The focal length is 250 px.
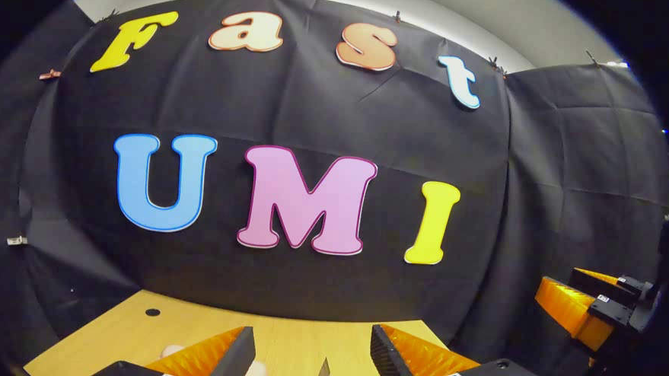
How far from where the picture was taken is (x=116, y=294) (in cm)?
53.5

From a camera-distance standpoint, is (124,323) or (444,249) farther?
(444,249)

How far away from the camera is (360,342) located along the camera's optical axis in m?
0.605

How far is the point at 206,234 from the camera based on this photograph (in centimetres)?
62.2

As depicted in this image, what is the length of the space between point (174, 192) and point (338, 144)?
19.45 inches

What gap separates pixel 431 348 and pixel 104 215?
0.924 meters

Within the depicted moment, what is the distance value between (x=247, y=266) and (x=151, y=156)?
48.2cm

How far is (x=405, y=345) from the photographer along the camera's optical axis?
97mm

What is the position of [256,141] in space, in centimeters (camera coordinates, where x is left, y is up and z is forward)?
(21.1, 15.1, 64.0)

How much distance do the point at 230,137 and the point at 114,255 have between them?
0.630 m

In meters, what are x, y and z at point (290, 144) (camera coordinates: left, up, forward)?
(0.119, 0.136, 0.655)

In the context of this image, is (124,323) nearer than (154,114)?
Yes

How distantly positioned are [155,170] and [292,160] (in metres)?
0.412

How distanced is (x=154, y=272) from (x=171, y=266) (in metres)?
0.087

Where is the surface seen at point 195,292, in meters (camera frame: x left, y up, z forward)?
(0.444, -0.373, 0.621)

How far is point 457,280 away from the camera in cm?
73.7

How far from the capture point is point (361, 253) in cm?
69.8

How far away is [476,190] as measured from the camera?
753 mm

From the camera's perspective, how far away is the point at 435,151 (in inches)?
29.14

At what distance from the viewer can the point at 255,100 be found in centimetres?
63.7
